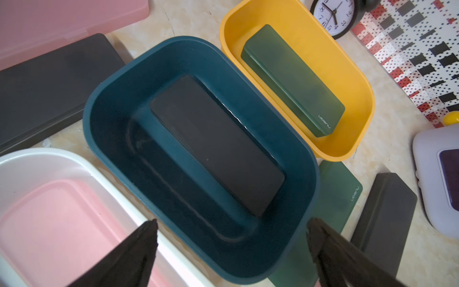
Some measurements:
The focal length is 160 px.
[request] If the image were mistakenly rotated a full 360 degrees, which side of centre would the black case near (46, 87) land on, right or left?
[reply] left
[request] Would you be wrong to say the pink case near (42, 25) is in neither the centre nor the left of the picture?
[reply] yes
